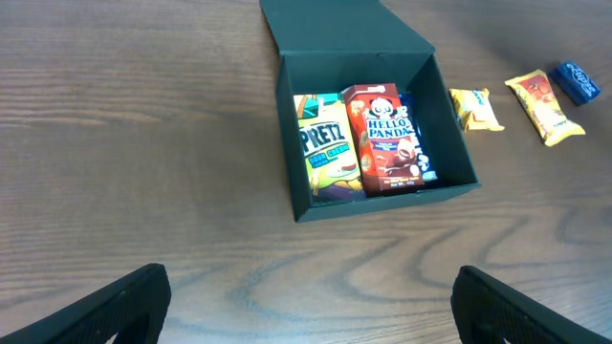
Lateral shift needed to align the end effector with the red snack box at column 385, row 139 in cm?
=> right by 9.2
Tell the distance of the fingers tips to the lid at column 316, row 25. Use cm. Just the number.
=> 39.2
Determine the axial distance between the fingertips and the red snack box. Use cm. Just the number.
=> 28.2
